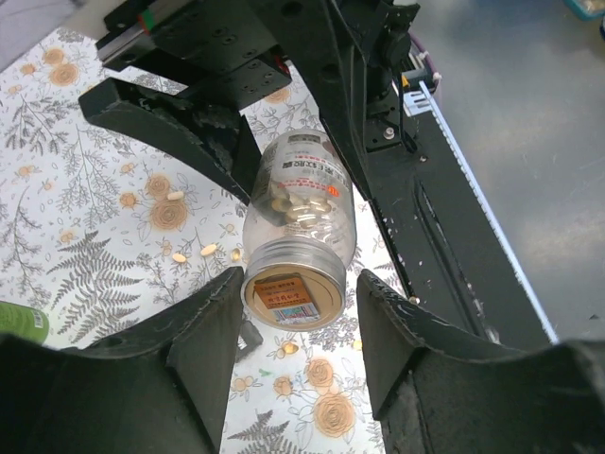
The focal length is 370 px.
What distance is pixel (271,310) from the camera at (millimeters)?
143
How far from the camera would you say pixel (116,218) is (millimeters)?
441
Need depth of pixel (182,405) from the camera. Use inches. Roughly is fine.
3
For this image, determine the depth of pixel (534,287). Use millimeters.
407
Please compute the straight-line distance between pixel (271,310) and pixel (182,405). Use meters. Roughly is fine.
0.07
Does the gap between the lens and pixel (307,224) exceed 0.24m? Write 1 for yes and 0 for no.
0
